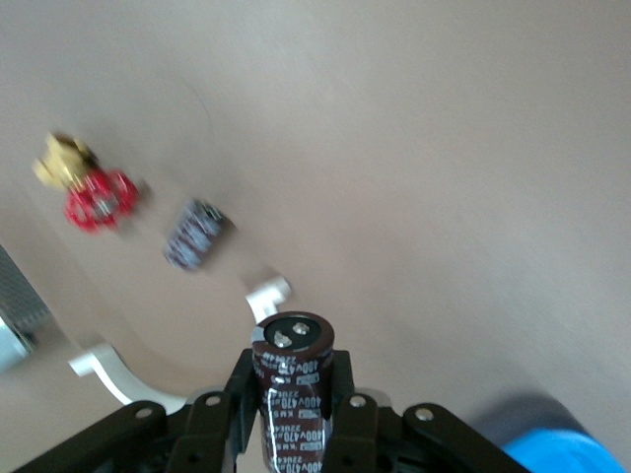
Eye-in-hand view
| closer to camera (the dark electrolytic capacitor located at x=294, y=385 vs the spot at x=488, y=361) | dark electrolytic capacitor located at x=294, y=385 |
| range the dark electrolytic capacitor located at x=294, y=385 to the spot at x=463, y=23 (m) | 0.249 |
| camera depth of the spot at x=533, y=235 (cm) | 27.4 |
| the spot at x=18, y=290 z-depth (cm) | 32.5 |
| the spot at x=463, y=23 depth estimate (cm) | 24.8 |
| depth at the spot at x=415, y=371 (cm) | 31.0 |
